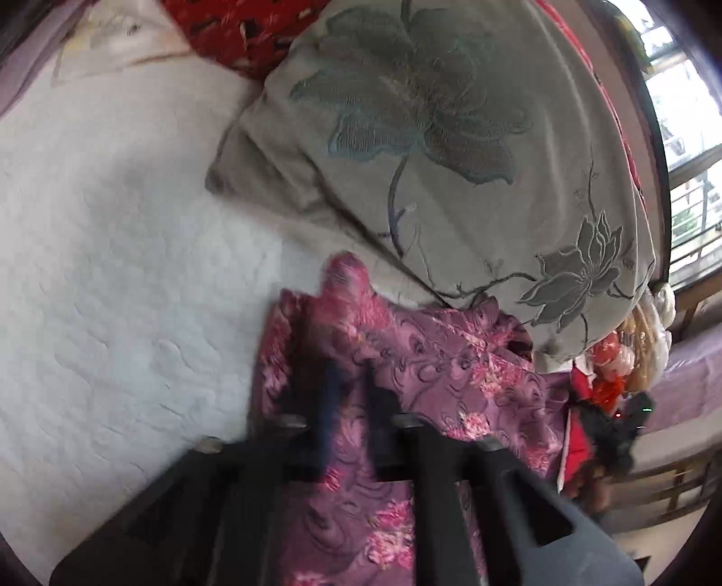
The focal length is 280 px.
foreground pick, the spot at (371, 139) vs the spot at (150, 267): The spot at (150, 267).
the white bed cover located at (113, 270) camera depth: 3.9 inches.
d(the spot at (465, 93), the white bed cover located at (113, 270)): 8.9 inches.
the spot at (117, 215) distance from lens: 4.2 inches.
